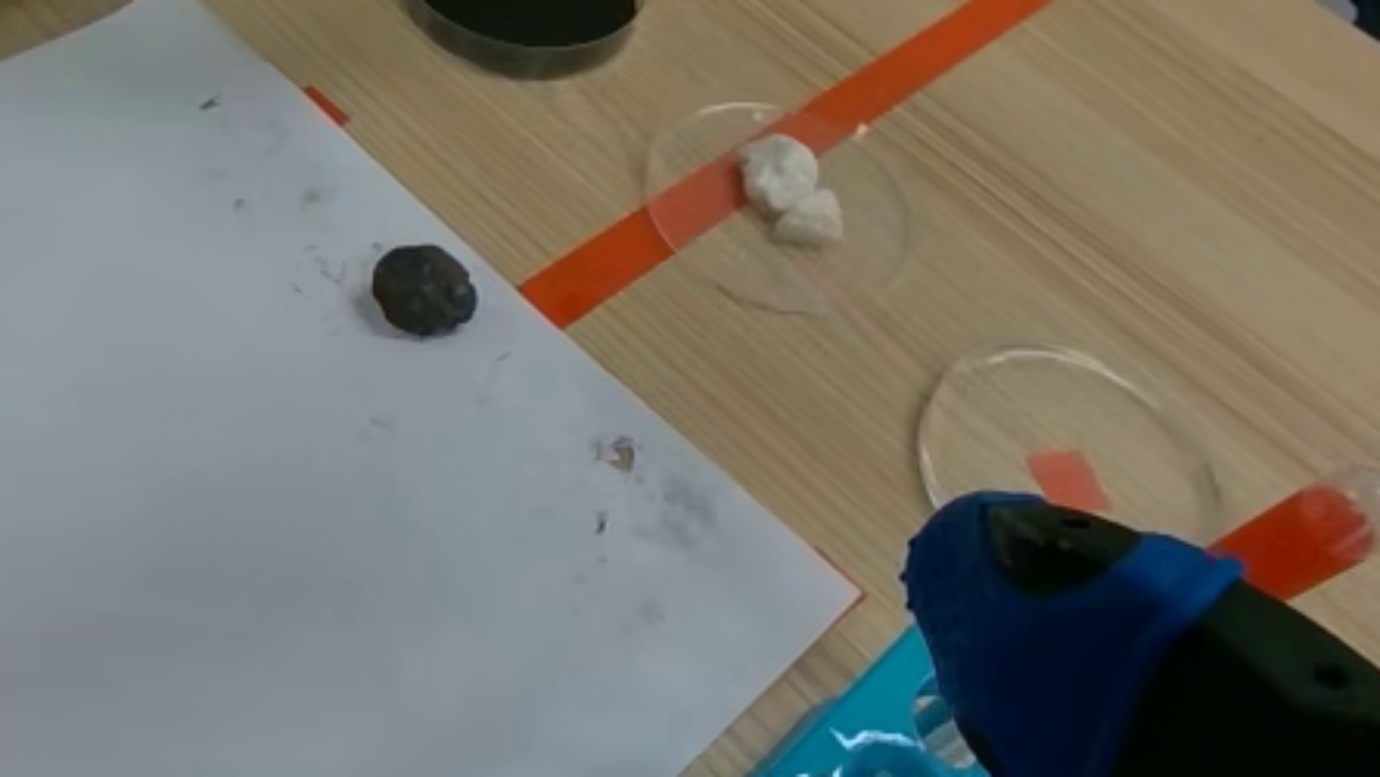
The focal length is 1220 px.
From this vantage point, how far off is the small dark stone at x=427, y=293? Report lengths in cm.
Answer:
34.4 centimeters
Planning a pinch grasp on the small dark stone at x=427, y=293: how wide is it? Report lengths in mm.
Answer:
26 millimeters
